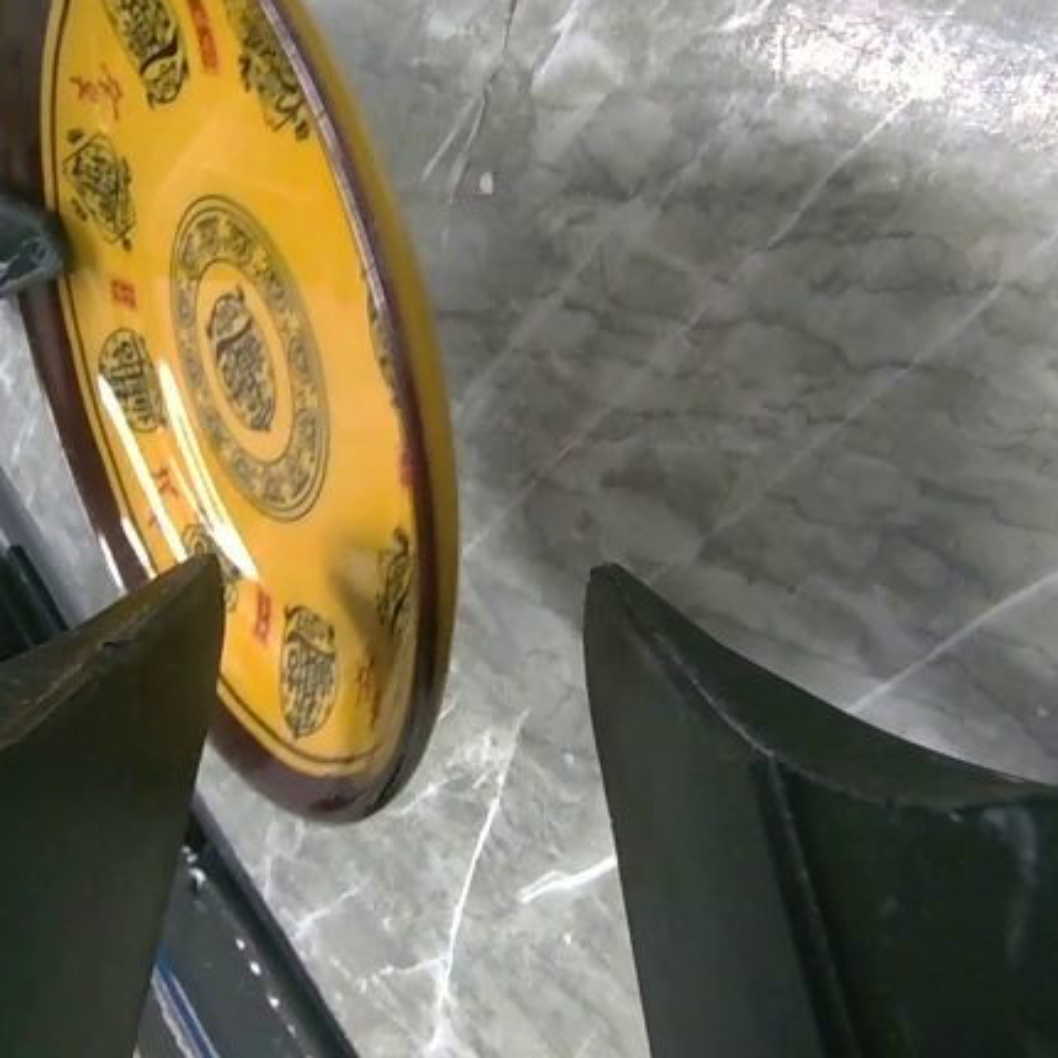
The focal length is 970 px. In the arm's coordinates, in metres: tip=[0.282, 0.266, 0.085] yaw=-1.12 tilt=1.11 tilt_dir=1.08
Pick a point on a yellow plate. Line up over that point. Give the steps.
Yellow plate: pixel (234, 343)
Spot straight below the gripper: (397, 582)
Offset right in the image ≈ -0.030 m
Offset up in the image ≈ 0.038 m
Image right, in the arm's axes = (cos(yaw), sin(yaw)) = (cos(-1.12), sin(-1.12)) = (0.436, -0.900)
Image up, in the arm's axes = (-sin(yaw), cos(yaw)) = (0.900, 0.436)
Move = offset right * image right + offset up * image up = -0.030 * (0.436, -0.900) + 0.038 * (0.900, 0.436) = (0.021, 0.044) m
Goal = tip + move = (0.282, 0.266) + (0.021, 0.044) = (0.303, 0.310) m
Length of the move = sqrt(0.021^2 + 0.044^2) = 0.049 m
Already lined up (within 0.02 m)? 0.049 >= 0.02, so no
